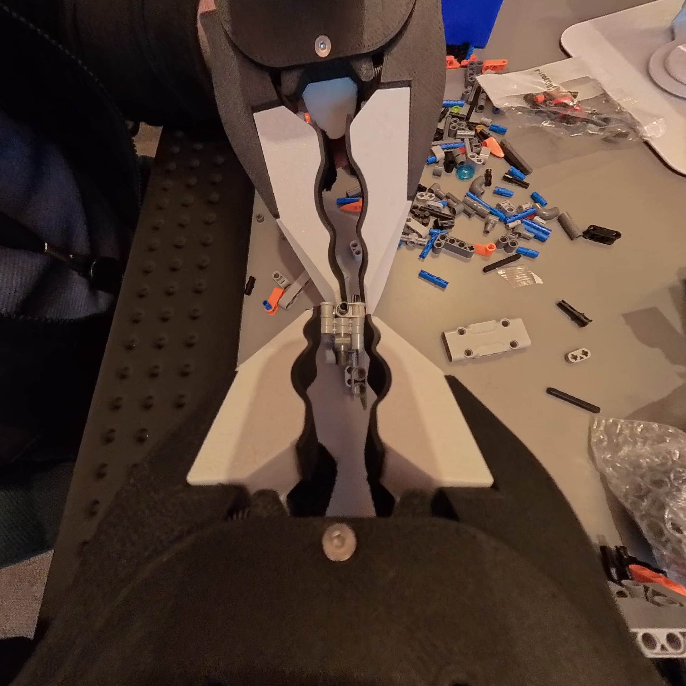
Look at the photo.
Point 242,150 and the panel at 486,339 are 7.3 in apart.
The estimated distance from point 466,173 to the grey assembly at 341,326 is 8.5 in.
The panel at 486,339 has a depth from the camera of 8.1 in.
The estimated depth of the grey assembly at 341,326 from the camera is 5.7 in.
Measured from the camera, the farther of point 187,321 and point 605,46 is point 605,46.
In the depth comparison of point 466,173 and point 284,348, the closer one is point 284,348.
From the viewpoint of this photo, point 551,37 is 12.2 in away.
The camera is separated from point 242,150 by 4.9 in.
